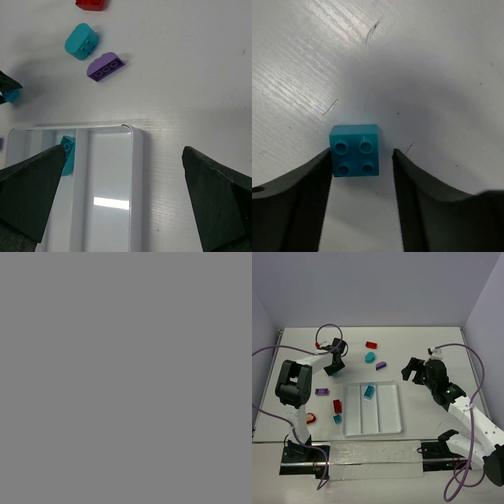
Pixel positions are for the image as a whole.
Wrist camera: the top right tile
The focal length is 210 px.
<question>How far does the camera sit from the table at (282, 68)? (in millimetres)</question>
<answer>Roughly 135 mm from the viewpoint.</answer>
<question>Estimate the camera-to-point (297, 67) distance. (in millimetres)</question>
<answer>It's about 135 mm away.</answer>
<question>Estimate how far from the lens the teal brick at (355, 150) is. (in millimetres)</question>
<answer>Roughly 130 mm.</answer>
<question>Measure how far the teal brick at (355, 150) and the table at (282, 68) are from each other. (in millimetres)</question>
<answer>approx 73 mm</answer>
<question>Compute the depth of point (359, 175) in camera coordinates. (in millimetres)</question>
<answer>I'd say 136 mm.</answer>
